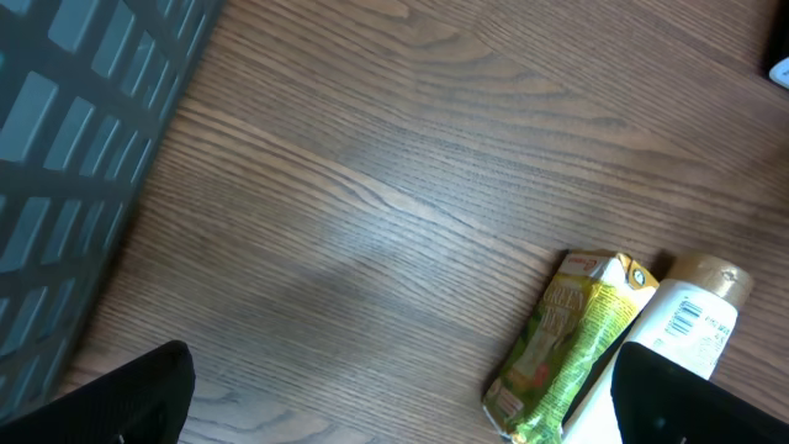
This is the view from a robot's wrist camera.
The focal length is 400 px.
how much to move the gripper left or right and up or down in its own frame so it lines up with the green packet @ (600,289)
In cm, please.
Right by 12.5 cm; down by 7.1 cm
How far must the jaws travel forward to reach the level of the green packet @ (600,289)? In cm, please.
Approx. 13.0 cm
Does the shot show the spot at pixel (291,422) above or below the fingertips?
Below
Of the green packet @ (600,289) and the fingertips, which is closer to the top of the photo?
The green packet @ (600,289)
